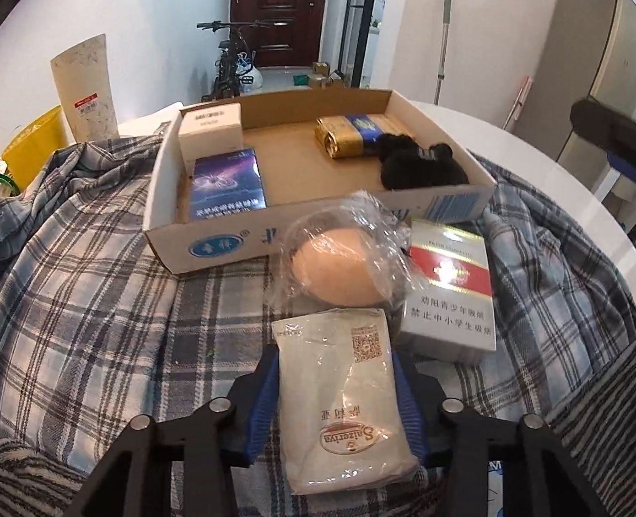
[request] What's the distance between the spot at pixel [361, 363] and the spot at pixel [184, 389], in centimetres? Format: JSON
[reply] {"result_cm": 9.0}
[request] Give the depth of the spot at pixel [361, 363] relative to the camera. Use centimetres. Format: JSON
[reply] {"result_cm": 10.8}
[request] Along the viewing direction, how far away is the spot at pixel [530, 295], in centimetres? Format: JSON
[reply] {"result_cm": 16.4}
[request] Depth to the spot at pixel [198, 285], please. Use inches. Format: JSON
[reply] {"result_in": 6.3}
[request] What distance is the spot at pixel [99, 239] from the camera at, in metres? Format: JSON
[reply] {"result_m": 0.179}
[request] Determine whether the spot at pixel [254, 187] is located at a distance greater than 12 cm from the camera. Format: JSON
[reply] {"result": true}
